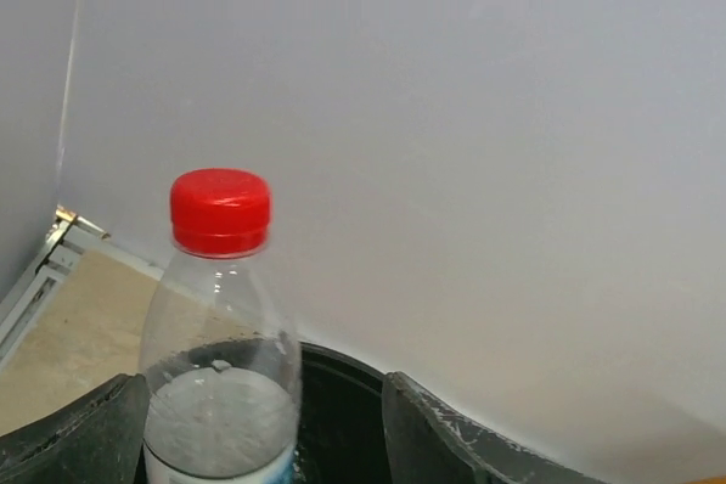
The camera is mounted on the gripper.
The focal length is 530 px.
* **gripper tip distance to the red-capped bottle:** 32 mm
